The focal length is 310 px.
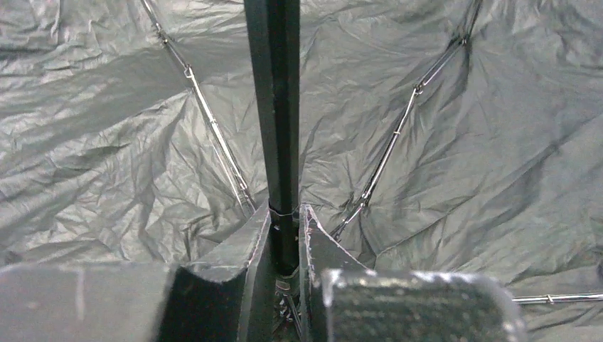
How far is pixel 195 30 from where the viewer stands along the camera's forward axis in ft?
1.242

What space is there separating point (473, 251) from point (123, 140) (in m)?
0.329

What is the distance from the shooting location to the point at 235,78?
335mm

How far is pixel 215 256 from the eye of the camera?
3.26 inches

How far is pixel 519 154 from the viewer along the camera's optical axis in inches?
10.86

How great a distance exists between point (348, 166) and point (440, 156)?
0.084 meters

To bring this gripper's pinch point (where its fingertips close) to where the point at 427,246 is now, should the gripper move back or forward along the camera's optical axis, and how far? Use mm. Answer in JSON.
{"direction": "forward", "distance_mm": 90}

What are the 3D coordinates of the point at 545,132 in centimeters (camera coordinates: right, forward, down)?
(23.0, 28.5, -3.9)

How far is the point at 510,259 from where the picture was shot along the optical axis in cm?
23.1

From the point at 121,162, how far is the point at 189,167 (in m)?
0.067

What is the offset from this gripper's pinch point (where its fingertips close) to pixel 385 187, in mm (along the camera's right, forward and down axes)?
(79, 116, -6)

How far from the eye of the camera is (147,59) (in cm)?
35.7

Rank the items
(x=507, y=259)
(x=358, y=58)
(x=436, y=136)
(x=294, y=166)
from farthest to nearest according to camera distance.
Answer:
1. (x=358, y=58)
2. (x=436, y=136)
3. (x=507, y=259)
4. (x=294, y=166)

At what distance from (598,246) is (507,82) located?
6.82 inches

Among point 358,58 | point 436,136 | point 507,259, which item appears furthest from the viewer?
point 358,58

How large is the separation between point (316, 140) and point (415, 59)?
154 millimetres

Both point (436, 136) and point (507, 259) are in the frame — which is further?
point (436, 136)

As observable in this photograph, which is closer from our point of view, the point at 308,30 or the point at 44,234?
the point at 44,234

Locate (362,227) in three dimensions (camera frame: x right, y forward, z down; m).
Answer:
(0.051, 0.249, 0.043)

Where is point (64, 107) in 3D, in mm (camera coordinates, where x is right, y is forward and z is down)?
(-252, 325, -72)

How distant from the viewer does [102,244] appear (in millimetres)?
251

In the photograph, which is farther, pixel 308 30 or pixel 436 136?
pixel 308 30

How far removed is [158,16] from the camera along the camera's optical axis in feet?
1.301

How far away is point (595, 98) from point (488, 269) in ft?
0.731

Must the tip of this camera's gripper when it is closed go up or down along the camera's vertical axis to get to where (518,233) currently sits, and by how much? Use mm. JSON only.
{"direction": "down", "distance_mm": 29}

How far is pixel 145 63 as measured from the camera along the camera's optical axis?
13.91 inches

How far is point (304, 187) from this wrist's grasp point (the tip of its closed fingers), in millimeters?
120
